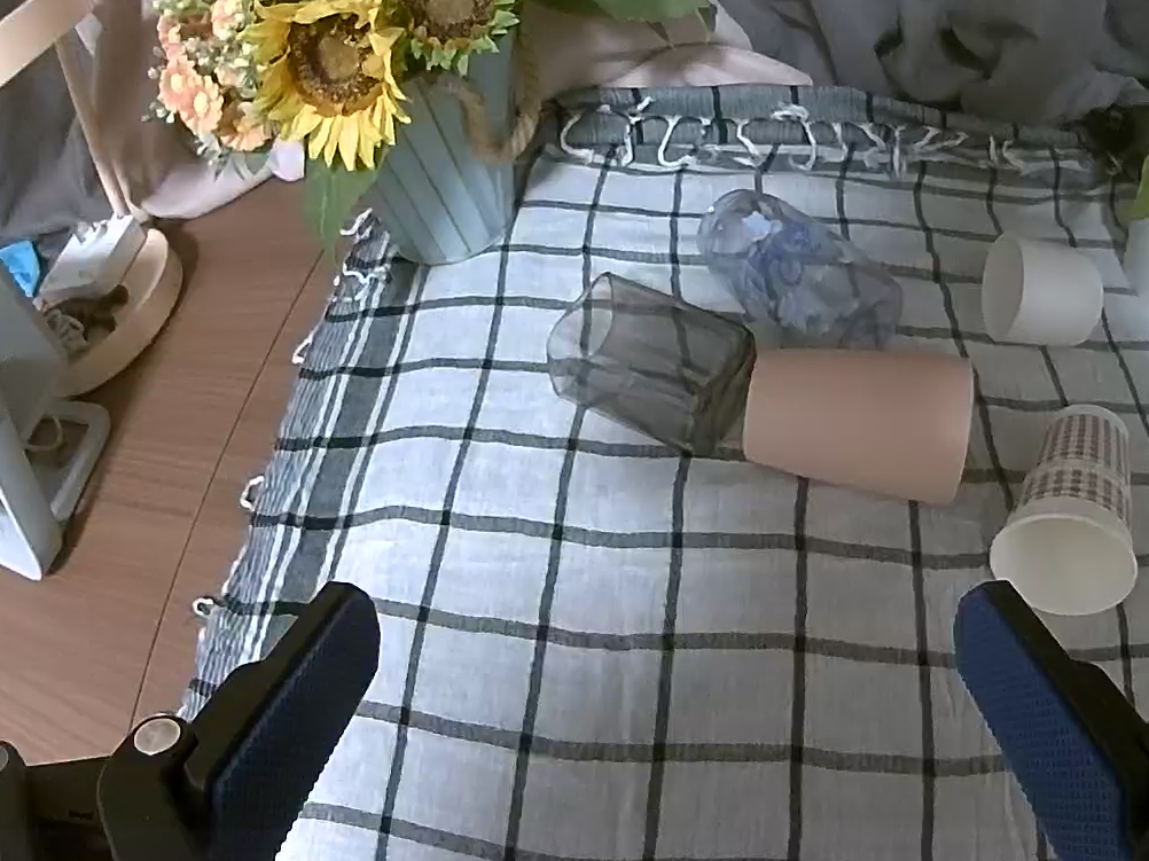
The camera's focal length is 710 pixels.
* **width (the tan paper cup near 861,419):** 65 millimeters
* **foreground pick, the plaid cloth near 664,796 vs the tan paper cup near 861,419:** the plaid cloth
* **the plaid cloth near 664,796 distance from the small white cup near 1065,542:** 211 millimeters
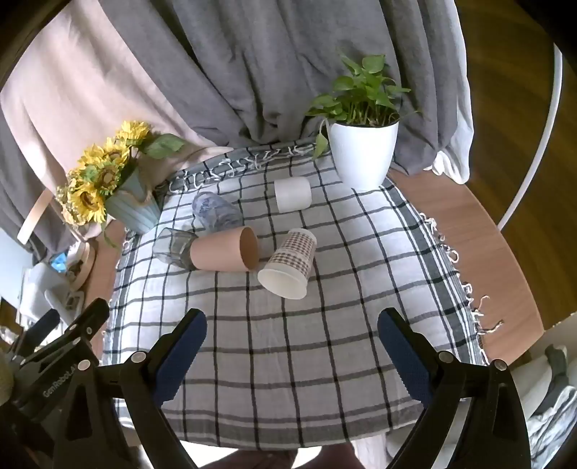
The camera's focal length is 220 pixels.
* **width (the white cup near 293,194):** 66 millimeters
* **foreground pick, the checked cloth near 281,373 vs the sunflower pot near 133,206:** the checked cloth
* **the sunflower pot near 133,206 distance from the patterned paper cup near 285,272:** 413 millimeters
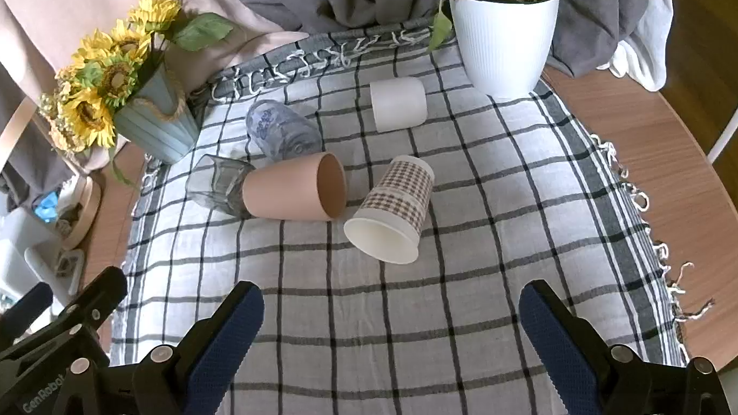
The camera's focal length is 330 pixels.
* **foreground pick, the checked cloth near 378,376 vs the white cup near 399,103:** the checked cloth
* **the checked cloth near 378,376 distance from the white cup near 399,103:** 298 millimeters
